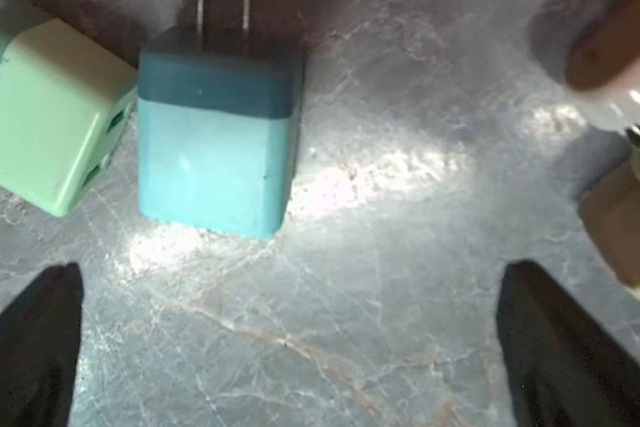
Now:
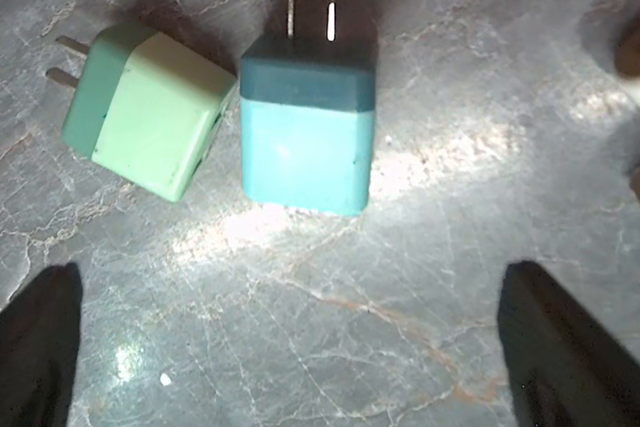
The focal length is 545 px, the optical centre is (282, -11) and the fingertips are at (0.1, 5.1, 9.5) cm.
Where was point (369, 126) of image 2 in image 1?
[287, 135]
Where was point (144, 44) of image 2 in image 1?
[28, 33]
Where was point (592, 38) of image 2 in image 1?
[541, 44]
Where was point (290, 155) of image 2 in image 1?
[193, 167]
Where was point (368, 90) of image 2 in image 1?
[285, 94]
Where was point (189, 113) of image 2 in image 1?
[78, 114]
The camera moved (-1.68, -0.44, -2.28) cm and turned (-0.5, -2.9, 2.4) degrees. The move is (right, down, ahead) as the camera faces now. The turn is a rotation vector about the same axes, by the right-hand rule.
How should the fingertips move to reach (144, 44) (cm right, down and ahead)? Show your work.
Same point in image 1: (28, 33)
Lens distortion: small
With the camera's turn undone = (28, 33) rotated by (0.5, 2.9, -2.4) degrees = (63, 37)
Shift in x = 63 − 144 = -81 px
Pixels from centre = 63 − 282 = -219 px
Depth = (focal length × move right − pixels from centre × move ahead) / shift = (545 × (-1.68) − (-219) × (-2.28)) / (-81) = (-915.6 − 499.32) / (-81) = -1414.92 / (-81) = 17.5 cm
Right of the camera = (x − centre x) × depth / focal length = (144 − 282) × 17.5 / 545 = -4.4 cm
Down from the camera = (y − centre y) × depth / focal length = (44 − (-11)) × 17.5 / 545 = 1.8 cm
Offset = (right, down, depth) − fingertips = (-4.4, 1.8, 17.5) − (0.1, 5.1, 9.5) = (-4.5, -3.3, 8.0) cm
Between the fingers? no
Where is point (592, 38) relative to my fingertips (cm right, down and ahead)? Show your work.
Same point in image 1: (541, 44)
Lens distortion: small, but non-square pixels can throw off triangulation
Depth by eye ≈ 16.7 cm
Right of the camera = (x − centre x) × depth / focal length = (592 − 282) × 16.7 / 545 = 9.5 cm
Down from the camera = (y − centre y) × depth / focal length = (38 − (-11)) × 16.7 / 545 = 1.5 cm
Offset = (right, down, depth) − fingertips = (9.5, 1.5, 16.7) − (0.1, 5.1, 9.5) = (9.4, -3.6, 7.2) cm
Between the fingers? no
